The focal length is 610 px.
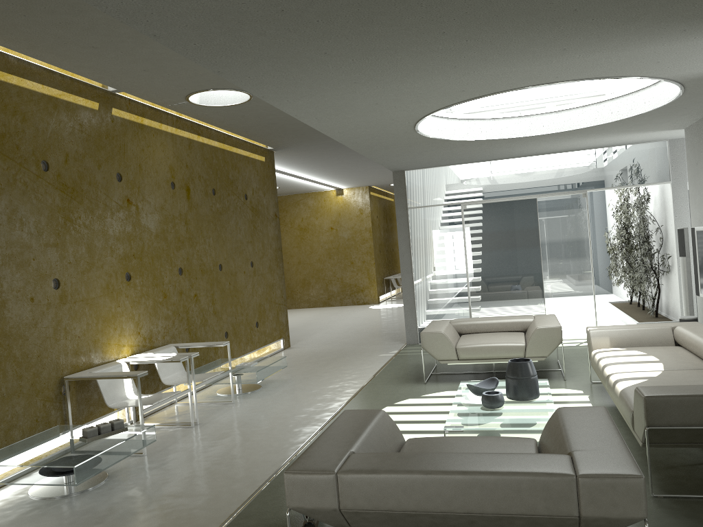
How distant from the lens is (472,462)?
8.43 ft

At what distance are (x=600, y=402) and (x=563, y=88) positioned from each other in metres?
3.09

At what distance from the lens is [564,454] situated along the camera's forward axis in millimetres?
2602

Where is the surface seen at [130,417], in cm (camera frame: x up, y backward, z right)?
(-153, -603, -219)

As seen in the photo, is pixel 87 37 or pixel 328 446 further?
pixel 87 37

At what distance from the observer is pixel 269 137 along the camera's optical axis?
29.6 ft

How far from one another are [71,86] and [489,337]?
4929 millimetres

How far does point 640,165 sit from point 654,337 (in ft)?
12.4

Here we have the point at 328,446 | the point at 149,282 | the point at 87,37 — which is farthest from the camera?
the point at 149,282

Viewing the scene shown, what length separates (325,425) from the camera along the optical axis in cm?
537

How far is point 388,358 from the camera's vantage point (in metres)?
8.41

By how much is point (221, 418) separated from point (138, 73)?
334cm

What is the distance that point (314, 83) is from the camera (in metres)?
4.23

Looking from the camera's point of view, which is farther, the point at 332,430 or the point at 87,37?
the point at 87,37

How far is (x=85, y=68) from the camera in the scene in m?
5.31

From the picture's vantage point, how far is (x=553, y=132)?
705 centimetres

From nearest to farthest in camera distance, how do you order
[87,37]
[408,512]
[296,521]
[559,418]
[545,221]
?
1. [408,512]
2. [559,418]
3. [296,521]
4. [87,37]
5. [545,221]

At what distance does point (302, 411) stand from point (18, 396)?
8.11 feet

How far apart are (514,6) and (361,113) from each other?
2275 mm

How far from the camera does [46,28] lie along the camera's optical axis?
4387 mm

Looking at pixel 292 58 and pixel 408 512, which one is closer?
pixel 408 512

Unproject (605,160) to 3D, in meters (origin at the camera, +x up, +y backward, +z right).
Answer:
(1.46, -8.66, 3.61)

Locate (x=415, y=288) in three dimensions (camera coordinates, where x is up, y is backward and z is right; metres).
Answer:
(-0.39, -9.43, 0.99)
